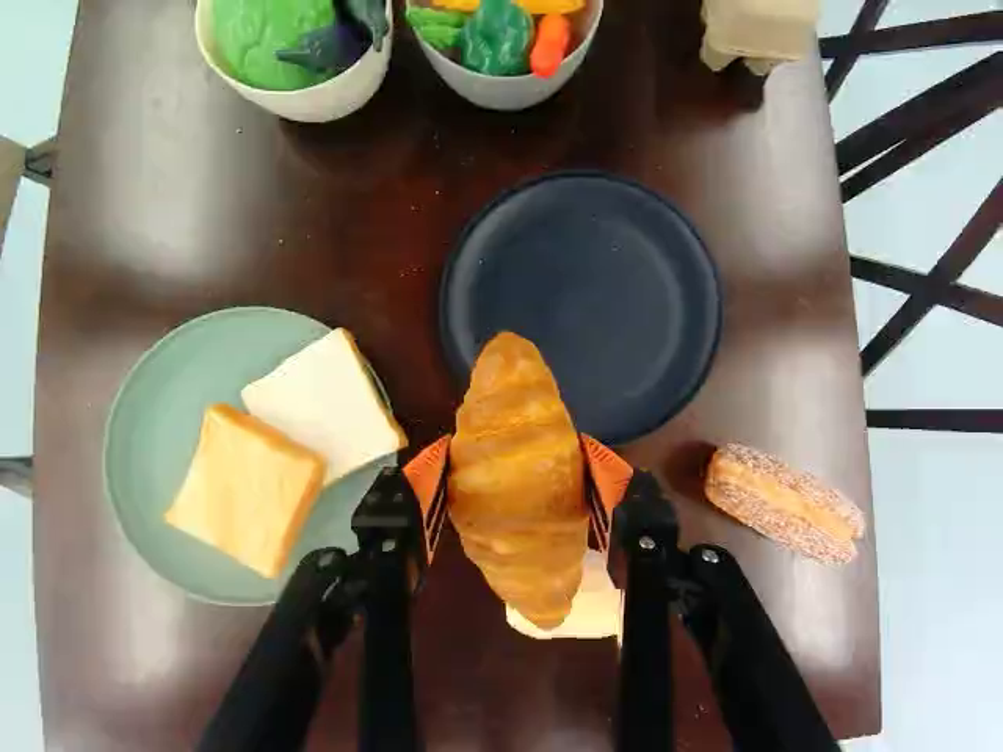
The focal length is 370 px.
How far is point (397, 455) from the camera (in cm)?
34.2
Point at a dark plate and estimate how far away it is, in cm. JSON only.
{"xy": [604, 298], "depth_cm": 35.2}
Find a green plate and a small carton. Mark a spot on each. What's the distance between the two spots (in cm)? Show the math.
Green plate: at (138, 455), depth ~ 32.9 cm
Small carton: at (757, 28), depth ~ 32.1 cm
Difference across the image ~ 67.6 cm
Depth difference = 32.9 - 32.1 = 0.8 cm
Total distance = sqrt(difference across the image**2 + depth difference**2) = sqrt(67.6**2 + 0.8**2) = 67.6 cm
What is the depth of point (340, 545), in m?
0.328
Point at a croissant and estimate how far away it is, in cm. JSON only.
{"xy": [514, 525], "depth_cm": 15.4}
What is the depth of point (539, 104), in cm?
36.7
